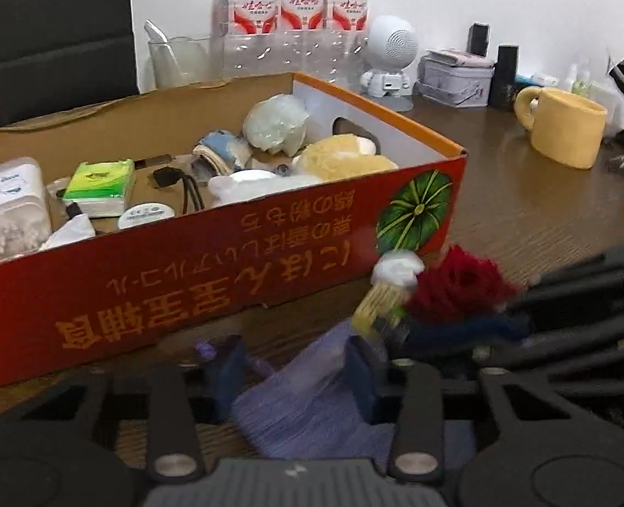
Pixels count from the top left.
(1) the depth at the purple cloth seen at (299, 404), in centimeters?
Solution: 16.2
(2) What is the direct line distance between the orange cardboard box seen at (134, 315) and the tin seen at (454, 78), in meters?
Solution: 0.556
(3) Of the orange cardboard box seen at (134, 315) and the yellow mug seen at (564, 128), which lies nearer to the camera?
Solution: orange cardboard box
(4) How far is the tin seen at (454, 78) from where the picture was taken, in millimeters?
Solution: 547
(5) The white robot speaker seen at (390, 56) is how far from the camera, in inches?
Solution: 19.2
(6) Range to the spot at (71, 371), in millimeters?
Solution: 169
